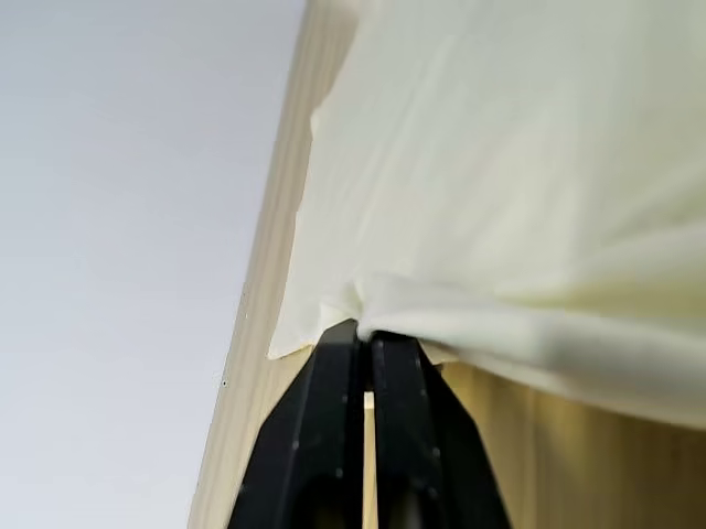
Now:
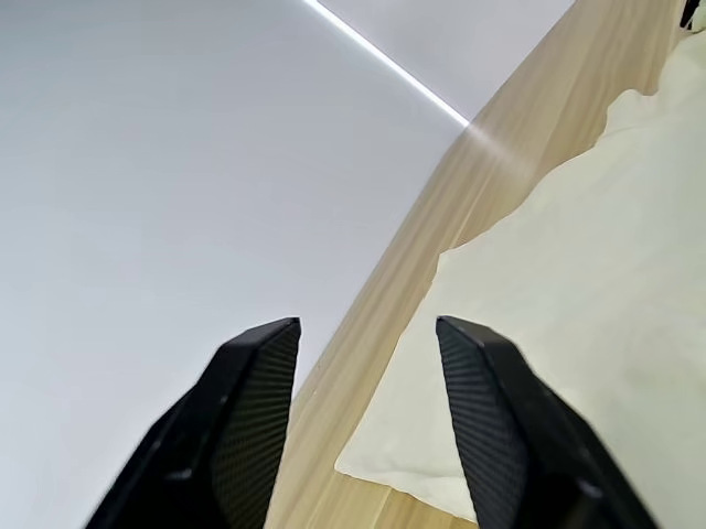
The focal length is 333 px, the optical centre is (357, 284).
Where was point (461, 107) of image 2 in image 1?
out of view
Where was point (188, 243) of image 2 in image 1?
[31, 198]
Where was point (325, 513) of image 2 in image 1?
[279, 394]
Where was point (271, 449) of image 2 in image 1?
on the gripper
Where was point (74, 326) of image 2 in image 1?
out of view
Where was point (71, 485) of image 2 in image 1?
[28, 482]
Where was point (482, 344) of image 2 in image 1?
on the gripper
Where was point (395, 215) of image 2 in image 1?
[272, 105]
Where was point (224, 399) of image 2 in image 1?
on the gripper
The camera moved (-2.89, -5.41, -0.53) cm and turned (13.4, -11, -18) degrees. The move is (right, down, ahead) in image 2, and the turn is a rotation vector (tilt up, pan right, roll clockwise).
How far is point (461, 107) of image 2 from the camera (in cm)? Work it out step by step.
Match in image 1: out of view, so can't triangulate
Estimated depth ≈ 92.6 cm
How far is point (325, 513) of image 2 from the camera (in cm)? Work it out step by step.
Match in image 1: (279, 394)
Lens distortion: small
With the camera's turn undone = (279, 394) rotated by (-13.4, 11, 18) degrees = (295, 459)
Parallax in y = 459 - 513 = -54 px
Pixels from centre = 459 - 284 = 175 px
Depth = (focal length × move down - pixels from centre × move ahead) / parallax = (333 × (-5.41) - 175 × (-0.53)) / (-54) = (-1801.53 - (-92.75)) / (-54) = -1708.78 / (-54) = 31.6 cm
